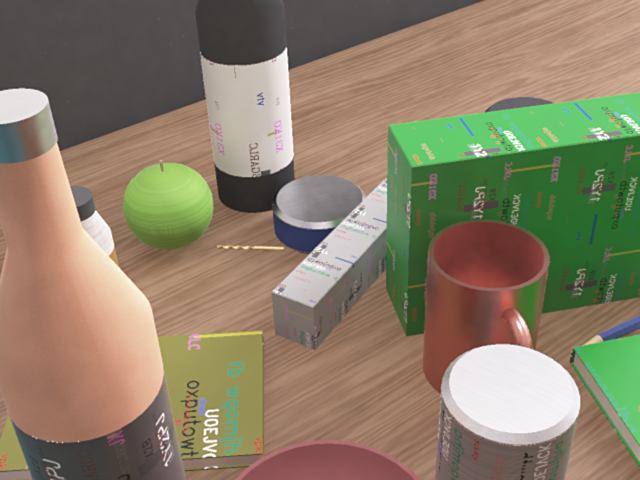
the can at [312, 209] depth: 73.8 cm
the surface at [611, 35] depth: 110.6 cm
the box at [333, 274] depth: 64.8 cm
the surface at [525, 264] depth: 59.2 cm
